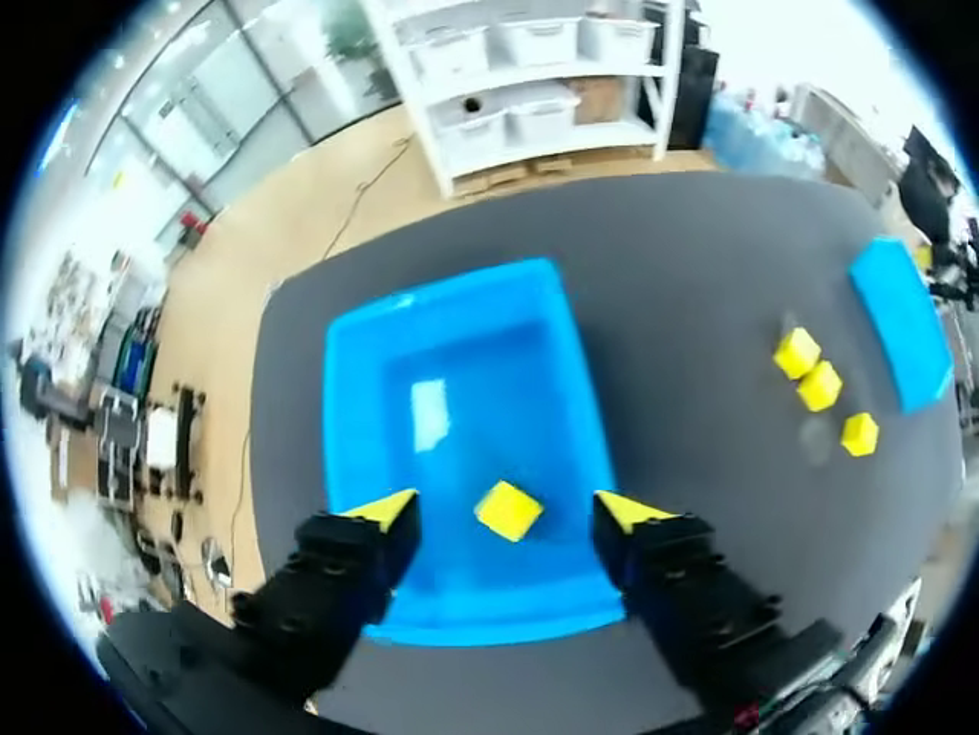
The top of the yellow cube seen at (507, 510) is 3.4 cm above the table.
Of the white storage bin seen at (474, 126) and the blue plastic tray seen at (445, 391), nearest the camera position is the blue plastic tray.
